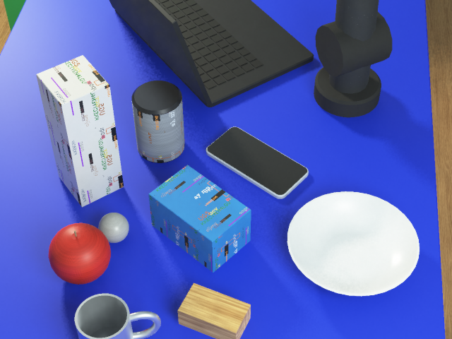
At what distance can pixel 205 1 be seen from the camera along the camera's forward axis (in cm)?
155.4

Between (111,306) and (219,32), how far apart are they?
61.5 centimetres

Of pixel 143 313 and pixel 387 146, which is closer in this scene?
pixel 143 313

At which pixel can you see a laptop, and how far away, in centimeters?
(215, 43), 147.0 centimeters

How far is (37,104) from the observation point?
1.383 meters

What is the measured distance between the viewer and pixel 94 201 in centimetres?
124.1

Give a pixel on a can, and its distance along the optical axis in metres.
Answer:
[158,121], 1.222 metres

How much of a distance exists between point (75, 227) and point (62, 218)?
0.371 feet

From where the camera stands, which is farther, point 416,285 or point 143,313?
point 416,285

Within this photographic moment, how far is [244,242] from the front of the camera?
1.176 metres

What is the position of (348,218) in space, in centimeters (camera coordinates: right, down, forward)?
(17.5, 7.0, 120.3)

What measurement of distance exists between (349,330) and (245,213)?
20.5 centimetres

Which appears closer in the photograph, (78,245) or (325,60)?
(78,245)

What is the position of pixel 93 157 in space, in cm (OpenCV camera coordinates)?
(-18.6, -1.7, 117.9)

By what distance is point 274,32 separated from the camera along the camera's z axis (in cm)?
149.1

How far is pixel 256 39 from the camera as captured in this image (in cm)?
147.6

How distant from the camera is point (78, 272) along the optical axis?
1094 millimetres

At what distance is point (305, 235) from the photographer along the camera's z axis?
1.178 meters

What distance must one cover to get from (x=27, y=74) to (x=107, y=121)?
347 mm
